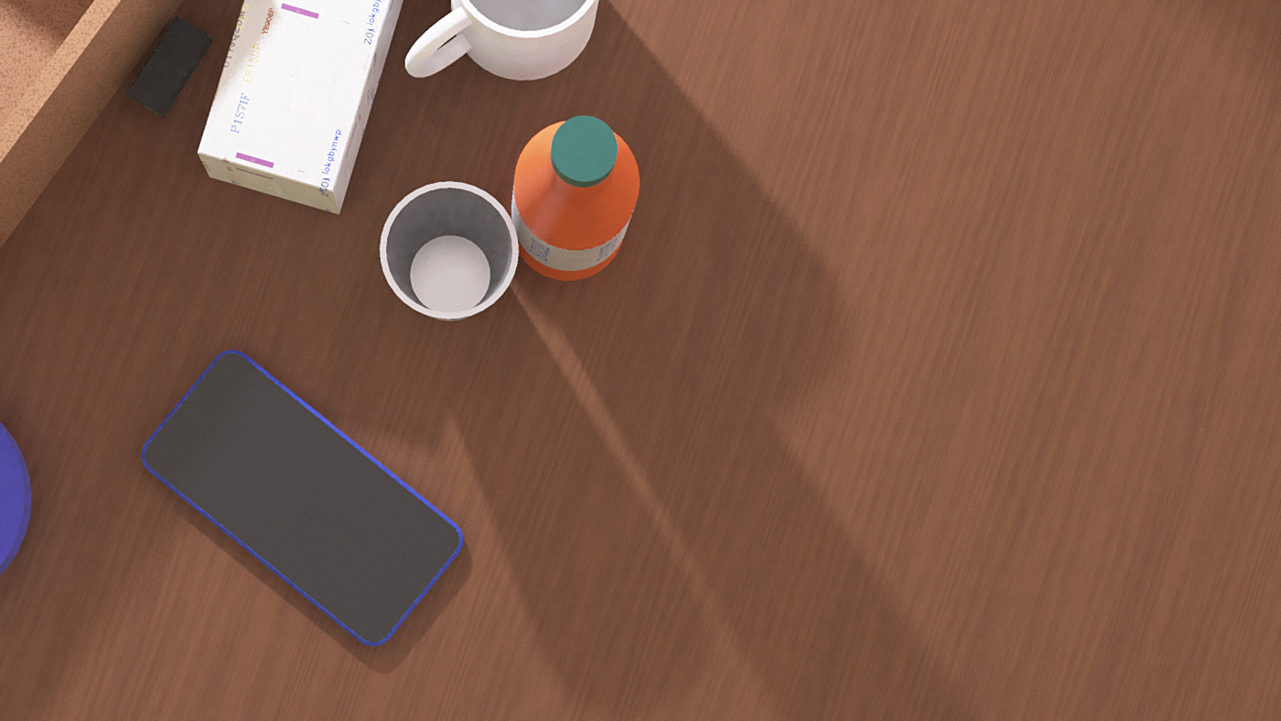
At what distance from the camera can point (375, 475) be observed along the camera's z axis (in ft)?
5.222

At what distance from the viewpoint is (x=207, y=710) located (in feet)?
5.193

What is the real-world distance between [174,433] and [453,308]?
0.515 feet

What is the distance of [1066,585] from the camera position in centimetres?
161.4

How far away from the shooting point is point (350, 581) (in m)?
1.585

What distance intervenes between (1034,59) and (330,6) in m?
0.376

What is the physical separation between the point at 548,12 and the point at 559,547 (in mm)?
281

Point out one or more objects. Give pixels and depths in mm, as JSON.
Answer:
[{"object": "phone", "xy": [302, 498], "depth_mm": 1588}, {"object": "cup", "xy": [449, 250], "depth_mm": 1610}]

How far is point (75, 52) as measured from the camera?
149.3 cm

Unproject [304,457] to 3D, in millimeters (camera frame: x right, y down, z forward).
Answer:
(-173, 50, 1591)

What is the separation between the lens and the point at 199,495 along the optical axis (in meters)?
1.586

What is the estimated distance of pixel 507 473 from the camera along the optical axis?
1.604 meters

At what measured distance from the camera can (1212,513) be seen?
1622 millimetres

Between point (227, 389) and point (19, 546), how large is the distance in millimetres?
133

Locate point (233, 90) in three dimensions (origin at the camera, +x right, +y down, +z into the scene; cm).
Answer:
(-20.2, -13.5, 154.1)
